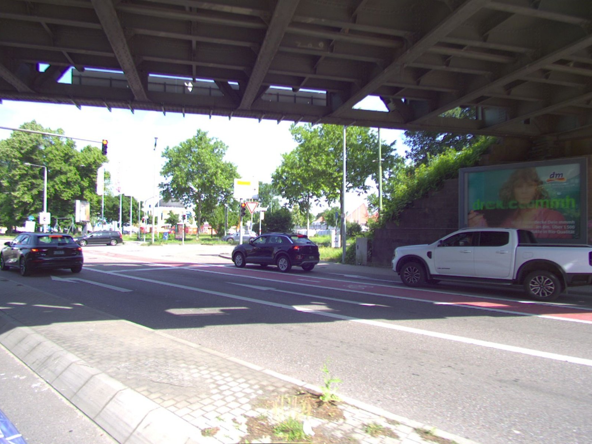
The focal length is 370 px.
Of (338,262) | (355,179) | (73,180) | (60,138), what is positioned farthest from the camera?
(60,138)

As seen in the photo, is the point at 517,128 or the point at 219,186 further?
the point at 219,186

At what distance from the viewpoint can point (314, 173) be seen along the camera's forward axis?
29766 millimetres

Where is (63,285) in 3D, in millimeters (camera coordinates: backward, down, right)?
(-9526, 1651, -6220)

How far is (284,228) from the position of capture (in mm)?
56878

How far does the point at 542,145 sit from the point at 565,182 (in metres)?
2.07

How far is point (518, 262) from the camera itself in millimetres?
9829

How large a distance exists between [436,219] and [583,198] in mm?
4801

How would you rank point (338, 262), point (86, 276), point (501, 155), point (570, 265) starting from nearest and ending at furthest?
1. point (570, 265)
2. point (86, 276)
3. point (501, 155)
4. point (338, 262)

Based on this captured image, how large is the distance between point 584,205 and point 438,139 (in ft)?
55.1

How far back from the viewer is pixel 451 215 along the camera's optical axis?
15405 millimetres

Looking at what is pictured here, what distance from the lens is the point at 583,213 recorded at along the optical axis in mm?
12565

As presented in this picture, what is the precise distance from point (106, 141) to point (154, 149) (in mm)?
18328

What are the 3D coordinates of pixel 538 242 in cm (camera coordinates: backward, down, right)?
(-965, 49, 610)

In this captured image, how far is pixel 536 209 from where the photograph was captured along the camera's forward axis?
13.4 m

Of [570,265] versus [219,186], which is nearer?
[570,265]

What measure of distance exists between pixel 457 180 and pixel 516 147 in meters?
2.47

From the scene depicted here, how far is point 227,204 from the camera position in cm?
4976

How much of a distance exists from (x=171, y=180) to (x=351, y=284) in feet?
128

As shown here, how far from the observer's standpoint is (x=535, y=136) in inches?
568

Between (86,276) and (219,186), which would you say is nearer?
(86,276)

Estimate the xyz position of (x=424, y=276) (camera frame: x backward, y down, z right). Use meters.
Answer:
(-11.33, 1.59, 3.84)

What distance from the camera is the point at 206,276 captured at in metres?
12.4
